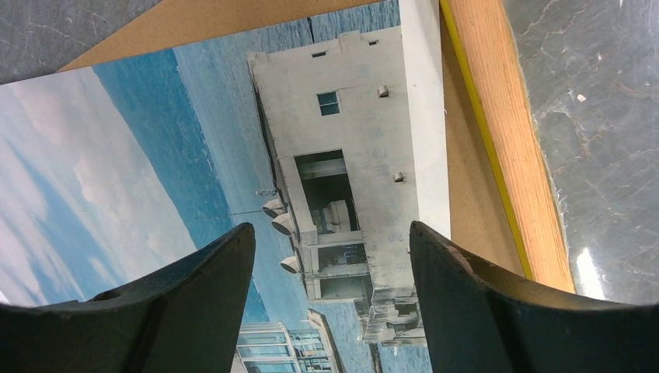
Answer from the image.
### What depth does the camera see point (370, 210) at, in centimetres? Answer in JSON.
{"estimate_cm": 17.1}

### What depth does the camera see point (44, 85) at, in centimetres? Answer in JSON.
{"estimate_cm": 15.8}

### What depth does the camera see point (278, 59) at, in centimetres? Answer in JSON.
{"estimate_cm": 14.4}

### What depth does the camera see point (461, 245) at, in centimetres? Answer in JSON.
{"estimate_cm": 17.3}

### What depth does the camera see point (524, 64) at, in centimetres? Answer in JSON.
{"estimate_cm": 13.4}

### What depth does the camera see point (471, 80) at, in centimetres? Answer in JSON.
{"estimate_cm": 13.8}

